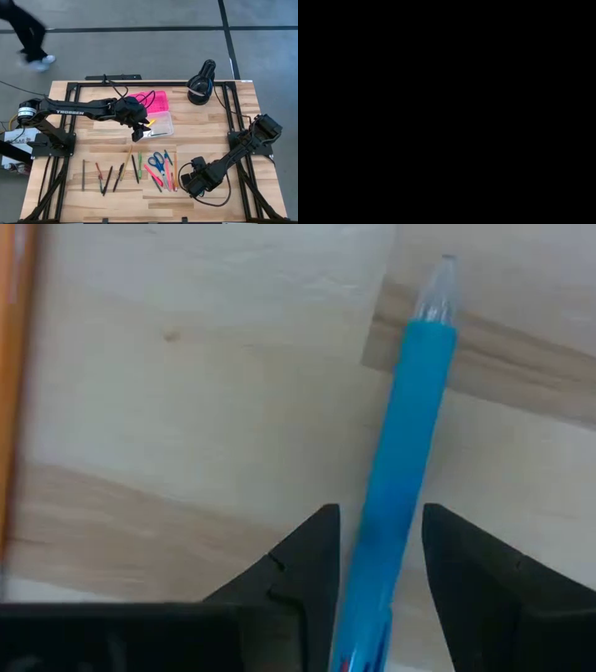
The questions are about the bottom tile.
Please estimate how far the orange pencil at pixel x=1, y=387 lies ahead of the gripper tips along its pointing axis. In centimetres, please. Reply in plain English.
Along the gripper's pointing direction, the orange pencil at pixel x=1, y=387 lies ahead of the fingertips by 1.0 cm.
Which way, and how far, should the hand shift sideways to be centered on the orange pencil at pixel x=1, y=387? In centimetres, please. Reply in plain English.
Centering the tool tip on the orange pencil at pixel x=1, y=387 calls for a sideways translation of 10.2 cm to the left.
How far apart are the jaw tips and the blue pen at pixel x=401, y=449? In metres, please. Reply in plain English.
The blue pen at pixel x=401, y=449 lies roughly 0.020 m from the fingertips.
